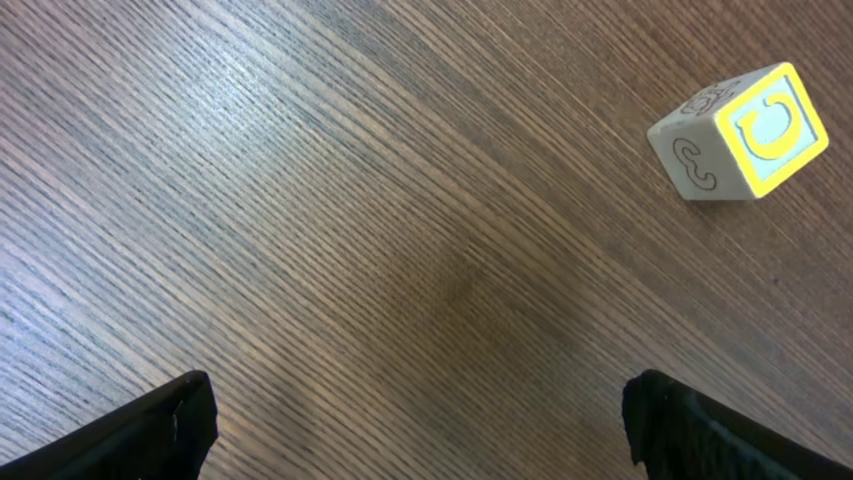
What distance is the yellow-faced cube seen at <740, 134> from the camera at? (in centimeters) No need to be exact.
12cm
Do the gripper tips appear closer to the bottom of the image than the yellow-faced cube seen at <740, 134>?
yes
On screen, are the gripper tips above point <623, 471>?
yes
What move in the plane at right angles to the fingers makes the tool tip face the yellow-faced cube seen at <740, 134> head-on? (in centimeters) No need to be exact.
9cm right / 5cm up
